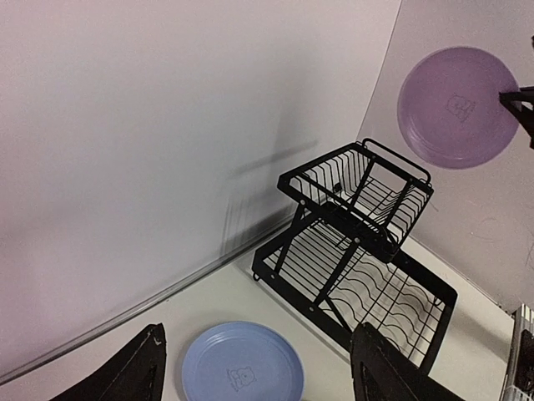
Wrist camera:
1. Does the blue plate @ [238, 361] lie on the left-hand or right-hand side of the gripper?
left
2. fingertips—the lilac plate @ [455, 123] distance? Report lengths in inches.
16.9
3. How far away from the viewer does the blue plate @ [238, 361] sit? Report lengths in inches.
16.8
